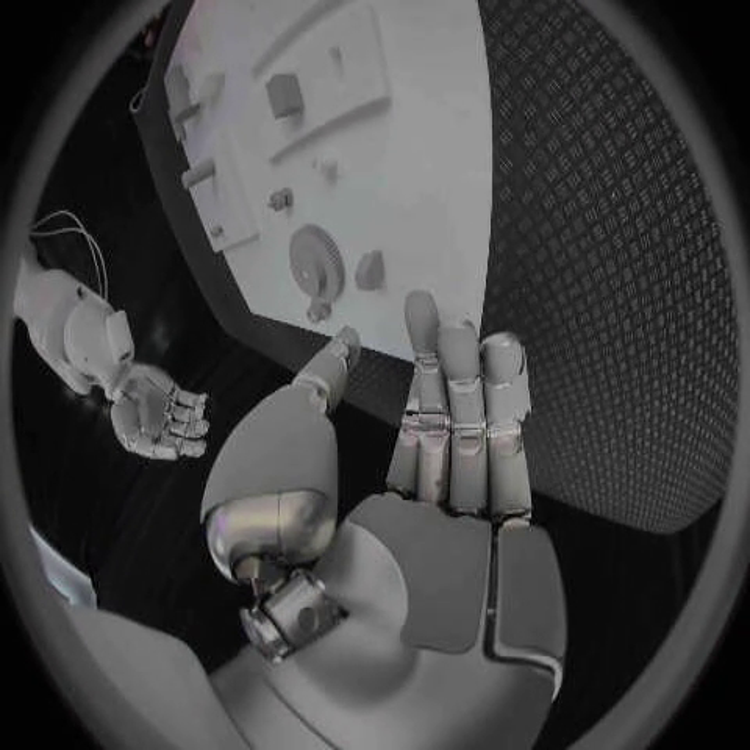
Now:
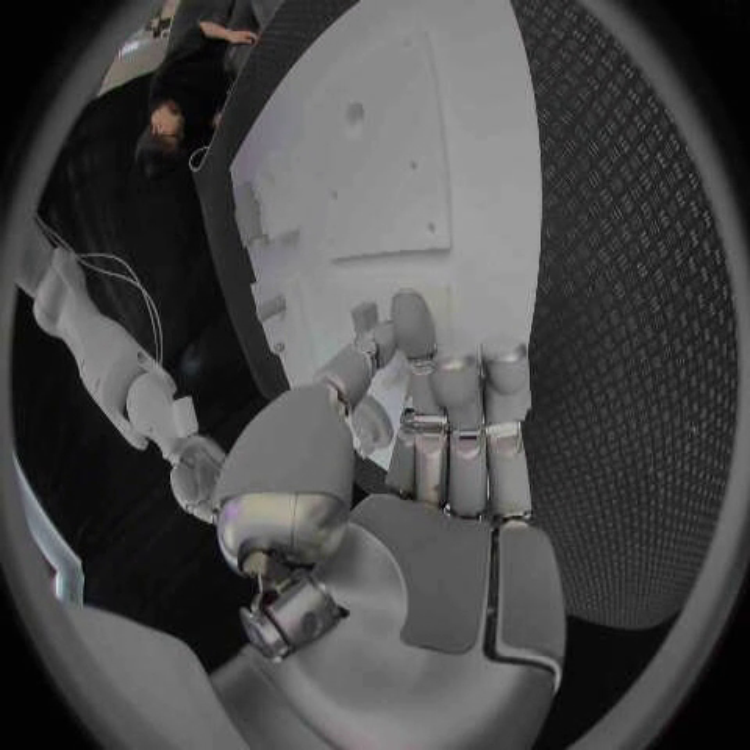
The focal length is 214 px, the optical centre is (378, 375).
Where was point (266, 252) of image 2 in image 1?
[198, 131]
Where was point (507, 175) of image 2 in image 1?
out of view
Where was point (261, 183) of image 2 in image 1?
[190, 57]
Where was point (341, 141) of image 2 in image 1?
out of view
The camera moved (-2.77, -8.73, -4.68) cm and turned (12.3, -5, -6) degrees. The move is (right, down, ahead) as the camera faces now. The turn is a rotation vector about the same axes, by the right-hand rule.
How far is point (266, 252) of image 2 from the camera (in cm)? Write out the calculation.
In image 1: (198, 131)
Lens distortion: too large to triangulate
Estimated depth ≈ 24.4 cm
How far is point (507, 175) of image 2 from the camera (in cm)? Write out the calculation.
In image 1: out of view, so can't triangulate
Estimated depth ≈ 7.6 cm
